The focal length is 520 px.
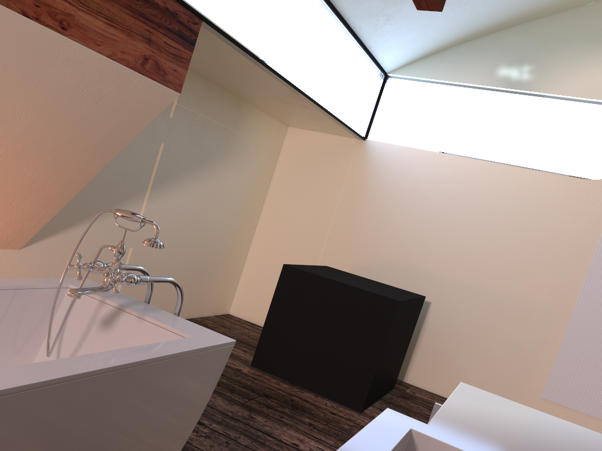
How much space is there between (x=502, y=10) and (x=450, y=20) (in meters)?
0.40

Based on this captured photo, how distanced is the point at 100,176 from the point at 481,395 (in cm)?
272

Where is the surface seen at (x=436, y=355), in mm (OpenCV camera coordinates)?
(1116, 901, 4290)

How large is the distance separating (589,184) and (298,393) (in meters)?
2.63

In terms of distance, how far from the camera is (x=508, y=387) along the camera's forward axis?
4.05 metres

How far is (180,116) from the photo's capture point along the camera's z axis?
3.70m

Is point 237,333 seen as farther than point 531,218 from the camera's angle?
Yes

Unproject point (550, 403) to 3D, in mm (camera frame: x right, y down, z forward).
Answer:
(1881, 1183, 3927)

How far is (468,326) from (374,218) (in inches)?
47.0

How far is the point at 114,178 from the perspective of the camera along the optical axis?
334 centimetres

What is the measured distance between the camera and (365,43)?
13.4 feet

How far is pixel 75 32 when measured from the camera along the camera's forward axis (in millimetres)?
1950

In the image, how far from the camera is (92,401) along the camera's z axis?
1328 mm

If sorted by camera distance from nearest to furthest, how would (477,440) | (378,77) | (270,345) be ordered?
1. (477,440)
2. (270,345)
3. (378,77)

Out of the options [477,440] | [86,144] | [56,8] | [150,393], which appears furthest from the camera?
[86,144]

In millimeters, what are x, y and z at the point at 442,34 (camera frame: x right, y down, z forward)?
(1141, -1706, 4188)

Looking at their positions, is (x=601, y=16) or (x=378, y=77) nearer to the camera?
(x=601, y=16)

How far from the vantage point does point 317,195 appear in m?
4.82

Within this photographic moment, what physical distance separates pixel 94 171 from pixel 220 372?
138 centimetres

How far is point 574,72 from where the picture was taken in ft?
13.1

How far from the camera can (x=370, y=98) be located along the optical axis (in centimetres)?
462

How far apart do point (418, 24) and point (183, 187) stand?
2.18m

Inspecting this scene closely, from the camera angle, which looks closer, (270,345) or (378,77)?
(270,345)
